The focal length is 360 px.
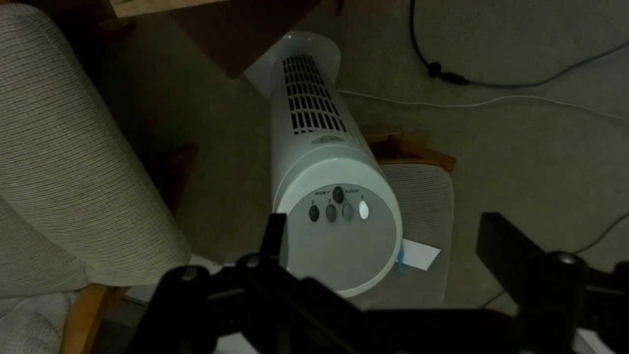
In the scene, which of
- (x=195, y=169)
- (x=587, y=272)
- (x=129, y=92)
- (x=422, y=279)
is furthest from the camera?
(x=195, y=169)

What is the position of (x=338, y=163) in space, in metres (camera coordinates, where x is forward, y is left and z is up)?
(0.374, -0.023, 0.016)

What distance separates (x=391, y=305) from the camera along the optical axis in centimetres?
100.8

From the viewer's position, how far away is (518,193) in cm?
138.4

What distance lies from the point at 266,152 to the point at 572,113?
1046mm

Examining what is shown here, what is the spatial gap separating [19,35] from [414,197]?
2.488ft

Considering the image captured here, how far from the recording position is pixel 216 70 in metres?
1.01

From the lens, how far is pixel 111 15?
90.0cm

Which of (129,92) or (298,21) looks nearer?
(298,21)

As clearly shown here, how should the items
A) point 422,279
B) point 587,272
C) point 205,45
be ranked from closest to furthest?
point 587,272 < point 205,45 < point 422,279

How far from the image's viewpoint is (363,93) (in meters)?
1.11

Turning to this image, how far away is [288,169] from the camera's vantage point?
0.40 m

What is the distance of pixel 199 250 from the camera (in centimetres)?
130.6

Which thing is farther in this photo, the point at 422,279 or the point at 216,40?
the point at 422,279

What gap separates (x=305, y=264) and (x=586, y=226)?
5.287 feet

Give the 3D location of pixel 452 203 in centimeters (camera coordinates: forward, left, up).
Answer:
(84.4, -31.7, -5.6)

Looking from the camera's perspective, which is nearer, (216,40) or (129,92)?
(216,40)

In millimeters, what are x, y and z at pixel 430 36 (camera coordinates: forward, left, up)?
(1042, -329, 414)

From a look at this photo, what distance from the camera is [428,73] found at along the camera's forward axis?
1.10 m

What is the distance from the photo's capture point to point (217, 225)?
126.2 centimetres

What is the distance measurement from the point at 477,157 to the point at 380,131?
39.6cm

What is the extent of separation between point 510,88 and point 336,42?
0.58m

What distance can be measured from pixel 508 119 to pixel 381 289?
0.73 m
